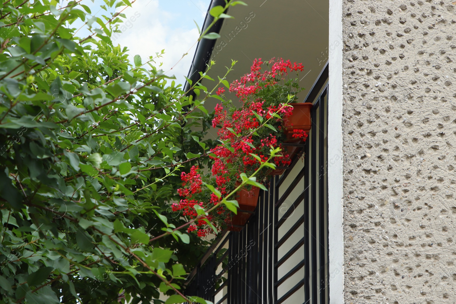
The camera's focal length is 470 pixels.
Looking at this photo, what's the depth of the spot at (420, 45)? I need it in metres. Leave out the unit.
1.8

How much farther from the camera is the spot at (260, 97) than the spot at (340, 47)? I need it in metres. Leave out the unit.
0.5

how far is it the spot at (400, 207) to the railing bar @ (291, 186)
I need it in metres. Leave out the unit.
0.8

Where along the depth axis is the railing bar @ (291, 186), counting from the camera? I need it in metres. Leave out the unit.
2.4

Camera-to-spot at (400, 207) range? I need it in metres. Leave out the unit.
1.7

